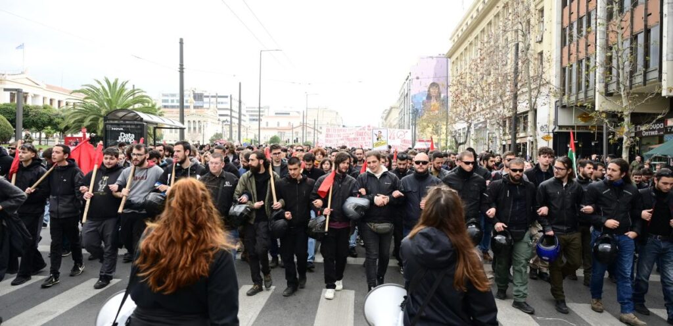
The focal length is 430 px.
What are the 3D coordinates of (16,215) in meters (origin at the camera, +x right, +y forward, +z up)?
(-3.84, 5.12, -0.62)

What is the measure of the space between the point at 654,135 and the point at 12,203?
25.1 m

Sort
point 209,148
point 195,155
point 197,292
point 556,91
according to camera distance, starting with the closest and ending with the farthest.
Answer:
point 197,292
point 195,155
point 209,148
point 556,91

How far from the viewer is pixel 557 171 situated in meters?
5.83

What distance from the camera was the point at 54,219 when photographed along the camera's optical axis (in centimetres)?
629

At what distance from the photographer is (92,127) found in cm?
3556

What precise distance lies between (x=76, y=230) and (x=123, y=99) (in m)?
34.5

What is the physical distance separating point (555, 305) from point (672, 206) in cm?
192

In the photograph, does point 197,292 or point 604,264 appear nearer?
point 197,292

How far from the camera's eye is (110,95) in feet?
120

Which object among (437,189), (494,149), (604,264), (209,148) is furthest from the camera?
(494,149)

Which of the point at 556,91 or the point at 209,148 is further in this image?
the point at 556,91

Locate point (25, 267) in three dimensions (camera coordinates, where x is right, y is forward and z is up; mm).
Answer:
(-4589, 6309, -1544)

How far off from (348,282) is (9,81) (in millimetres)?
92257

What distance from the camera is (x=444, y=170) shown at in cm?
842

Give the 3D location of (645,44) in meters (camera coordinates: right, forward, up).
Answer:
(13.24, 18.31, 5.07)

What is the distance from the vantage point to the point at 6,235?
504 centimetres

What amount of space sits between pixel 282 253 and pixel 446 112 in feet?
122

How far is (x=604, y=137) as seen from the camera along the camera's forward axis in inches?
684

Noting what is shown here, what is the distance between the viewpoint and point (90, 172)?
6.64 meters

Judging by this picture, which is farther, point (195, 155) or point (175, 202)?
point (195, 155)

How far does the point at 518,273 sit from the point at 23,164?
751 cm

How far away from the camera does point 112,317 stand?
8.05 feet
